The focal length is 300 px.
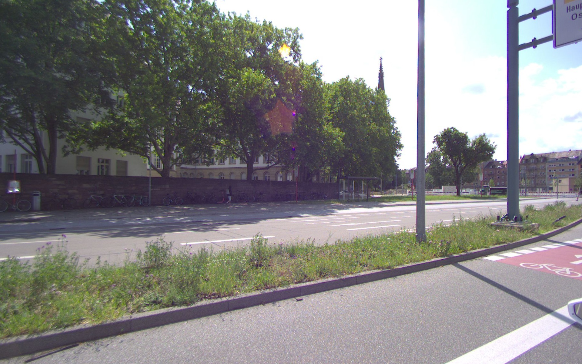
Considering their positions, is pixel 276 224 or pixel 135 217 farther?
pixel 135 217

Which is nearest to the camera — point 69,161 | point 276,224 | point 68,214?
point 276,224

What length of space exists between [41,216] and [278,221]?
1234 cm

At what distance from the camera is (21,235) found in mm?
10171

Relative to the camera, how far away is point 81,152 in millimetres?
27862

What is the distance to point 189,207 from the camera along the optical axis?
20.6 meters

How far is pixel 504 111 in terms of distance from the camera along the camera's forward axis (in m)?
10.3

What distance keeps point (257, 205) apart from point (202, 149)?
8.69m

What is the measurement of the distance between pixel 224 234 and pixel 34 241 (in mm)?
5337

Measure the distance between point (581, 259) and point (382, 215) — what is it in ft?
35.0

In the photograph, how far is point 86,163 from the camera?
1123 inches

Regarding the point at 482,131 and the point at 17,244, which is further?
the point at 482,131

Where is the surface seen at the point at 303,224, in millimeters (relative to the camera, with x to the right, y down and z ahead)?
(440, 1690, 13209)

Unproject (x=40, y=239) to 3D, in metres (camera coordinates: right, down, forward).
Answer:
(-7.76, 1.62, 9.17)

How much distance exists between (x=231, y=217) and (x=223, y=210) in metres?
3.49

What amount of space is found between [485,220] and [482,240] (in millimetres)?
3371

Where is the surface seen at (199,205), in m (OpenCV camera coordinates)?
(-6.98, 1.54, 22.12)

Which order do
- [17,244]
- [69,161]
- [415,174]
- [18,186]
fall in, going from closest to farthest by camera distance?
1. [415,174]
2. [17,244]
3. [18,186]
4. [69,161]

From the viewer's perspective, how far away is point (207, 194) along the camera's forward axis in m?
27.0

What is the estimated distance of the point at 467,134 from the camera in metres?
47.5

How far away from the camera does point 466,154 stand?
48.0 meters

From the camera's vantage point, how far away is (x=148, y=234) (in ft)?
33.4

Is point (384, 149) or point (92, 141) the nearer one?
point (92, 141)
